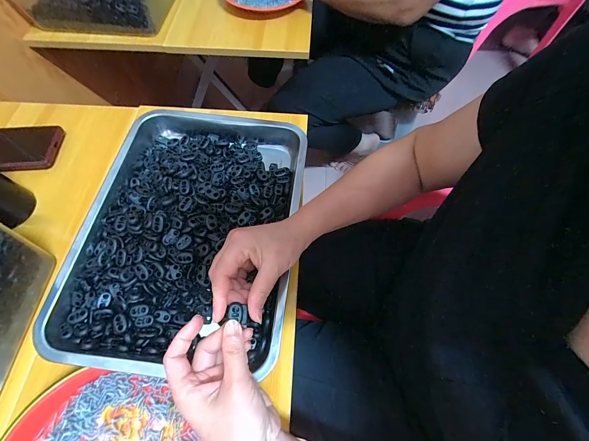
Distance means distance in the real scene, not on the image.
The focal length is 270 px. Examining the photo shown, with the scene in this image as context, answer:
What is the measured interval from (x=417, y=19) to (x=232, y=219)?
2.415ft

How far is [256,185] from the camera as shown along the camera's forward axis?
0.386 m

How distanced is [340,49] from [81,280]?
735mm

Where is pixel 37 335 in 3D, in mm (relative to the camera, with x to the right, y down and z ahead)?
(-281, 126, 296)

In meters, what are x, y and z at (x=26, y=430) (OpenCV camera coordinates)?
(-0.282, 0.222, 0.286)

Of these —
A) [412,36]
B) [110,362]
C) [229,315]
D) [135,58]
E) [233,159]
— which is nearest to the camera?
[229,315]

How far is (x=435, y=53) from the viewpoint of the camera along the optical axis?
75.9cm

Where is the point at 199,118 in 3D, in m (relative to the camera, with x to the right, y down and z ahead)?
(-0.149, -0.161, 0.427)

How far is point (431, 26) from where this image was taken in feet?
2.416

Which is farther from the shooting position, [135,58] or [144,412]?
[135,58]

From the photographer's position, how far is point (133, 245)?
0.328m

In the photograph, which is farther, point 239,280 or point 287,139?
point 287,139

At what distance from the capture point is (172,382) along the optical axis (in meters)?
0.225

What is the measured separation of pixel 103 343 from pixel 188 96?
34.65 inches

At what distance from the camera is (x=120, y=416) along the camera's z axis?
288 millimetres

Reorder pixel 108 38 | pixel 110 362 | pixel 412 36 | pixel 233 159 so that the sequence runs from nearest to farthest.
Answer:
pixel 110 362 < pixel 233 159 < pixel 108 38 < pixel 412 36

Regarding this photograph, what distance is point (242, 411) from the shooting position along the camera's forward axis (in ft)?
0.681

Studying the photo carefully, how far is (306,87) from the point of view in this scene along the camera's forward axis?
0.825 meters

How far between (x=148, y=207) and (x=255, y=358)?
224mm

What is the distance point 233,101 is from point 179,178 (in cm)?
69.7

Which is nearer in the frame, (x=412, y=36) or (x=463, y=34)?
(x=412, y=36)

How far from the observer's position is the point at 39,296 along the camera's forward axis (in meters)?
0.348

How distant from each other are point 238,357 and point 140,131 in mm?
374
